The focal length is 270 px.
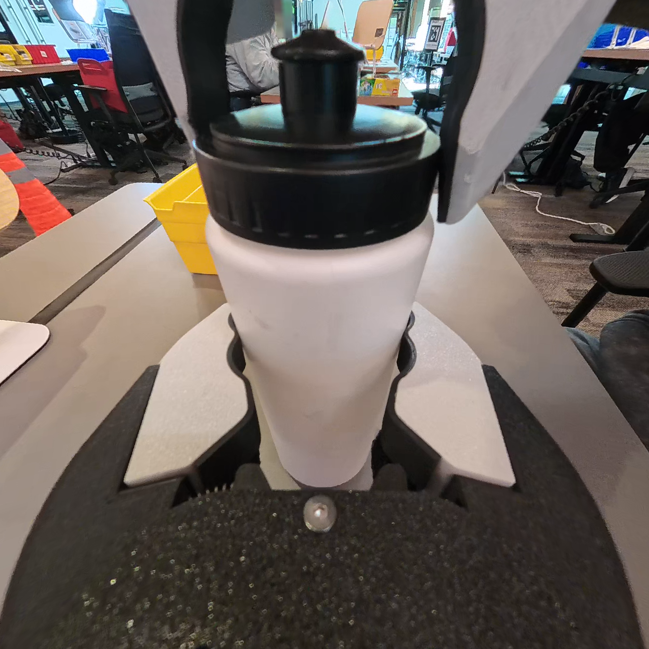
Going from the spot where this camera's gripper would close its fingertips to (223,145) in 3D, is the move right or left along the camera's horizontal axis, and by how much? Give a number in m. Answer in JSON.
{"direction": "left", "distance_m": 0.020}

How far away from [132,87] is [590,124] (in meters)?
3.579

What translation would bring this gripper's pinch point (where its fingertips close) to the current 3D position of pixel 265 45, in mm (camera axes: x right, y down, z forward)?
(-338, -1593, 1421)

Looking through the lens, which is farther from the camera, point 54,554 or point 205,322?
point 205,322

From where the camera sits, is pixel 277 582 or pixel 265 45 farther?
pixel 265 45

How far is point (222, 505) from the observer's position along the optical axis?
5.0cm

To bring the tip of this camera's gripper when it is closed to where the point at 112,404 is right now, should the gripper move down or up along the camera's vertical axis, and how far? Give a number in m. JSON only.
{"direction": "down", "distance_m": 0.080}

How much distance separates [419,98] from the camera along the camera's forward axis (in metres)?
3.323

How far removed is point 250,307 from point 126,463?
0.046 meters

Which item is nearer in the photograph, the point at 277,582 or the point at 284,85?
the point at 277,582

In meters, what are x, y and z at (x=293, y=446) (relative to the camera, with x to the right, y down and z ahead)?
(-0.016, 0.061, 0.137)

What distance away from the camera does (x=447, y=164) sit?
0.061 meters

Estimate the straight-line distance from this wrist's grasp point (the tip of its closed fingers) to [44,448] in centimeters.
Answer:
25.2

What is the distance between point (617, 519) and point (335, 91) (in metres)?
0.288

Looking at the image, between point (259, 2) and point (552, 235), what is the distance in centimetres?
234.8

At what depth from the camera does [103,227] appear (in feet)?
1.540

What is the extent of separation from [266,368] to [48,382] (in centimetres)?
28.5

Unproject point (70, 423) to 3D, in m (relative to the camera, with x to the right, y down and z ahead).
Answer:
(-0.211, 0.082, 0.226)

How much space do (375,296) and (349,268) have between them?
0.012m

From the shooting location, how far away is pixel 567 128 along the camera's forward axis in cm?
223.7

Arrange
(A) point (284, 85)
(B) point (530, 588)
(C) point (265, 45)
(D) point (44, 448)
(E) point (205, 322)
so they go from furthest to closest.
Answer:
(C) point (265, 45)
(D) point (44, 448)
(E) point (205, 322)
(A) point (284, 85)
(B) point (530, 588)

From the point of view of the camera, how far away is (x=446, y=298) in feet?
1.107

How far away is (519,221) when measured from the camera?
76.59 inches

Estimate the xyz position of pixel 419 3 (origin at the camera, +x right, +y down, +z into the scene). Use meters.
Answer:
(1.302, -4.395, 3.724)

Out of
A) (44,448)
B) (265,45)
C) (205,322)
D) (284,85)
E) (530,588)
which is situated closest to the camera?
(530,588)

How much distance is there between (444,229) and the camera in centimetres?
46.4

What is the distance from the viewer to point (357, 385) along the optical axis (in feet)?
0.326
